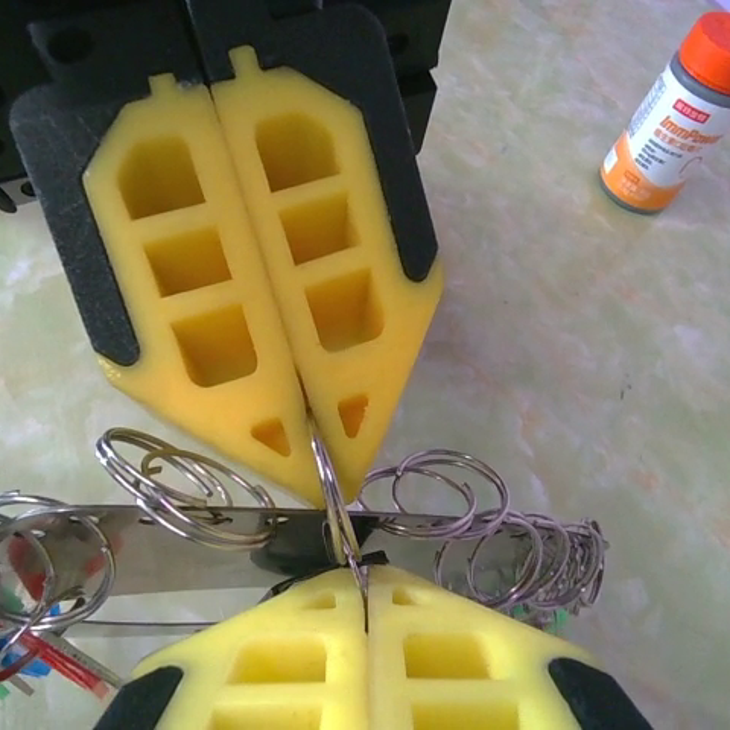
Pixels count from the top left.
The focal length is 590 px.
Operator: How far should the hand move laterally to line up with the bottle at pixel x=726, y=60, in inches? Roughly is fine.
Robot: right: 8 inches
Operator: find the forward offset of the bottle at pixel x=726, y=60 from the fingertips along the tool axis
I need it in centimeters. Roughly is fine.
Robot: 28 centimeters
